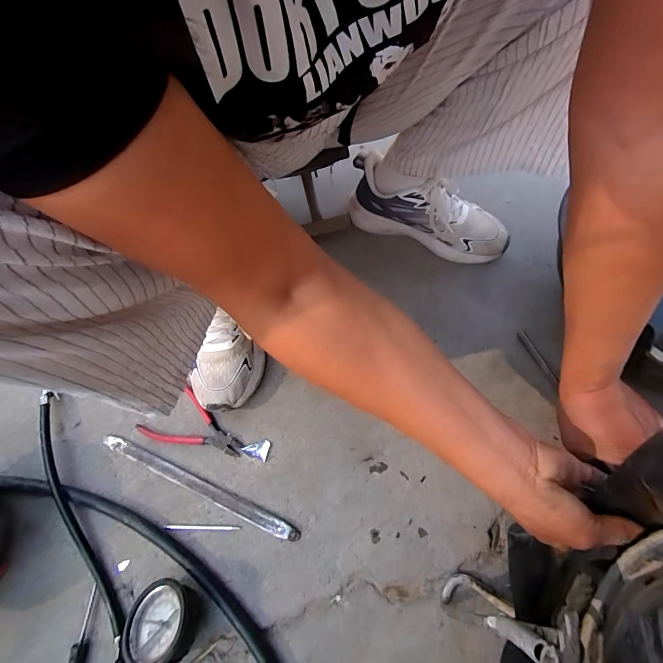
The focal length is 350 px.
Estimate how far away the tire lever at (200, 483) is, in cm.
45.4
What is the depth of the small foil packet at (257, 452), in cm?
47.2
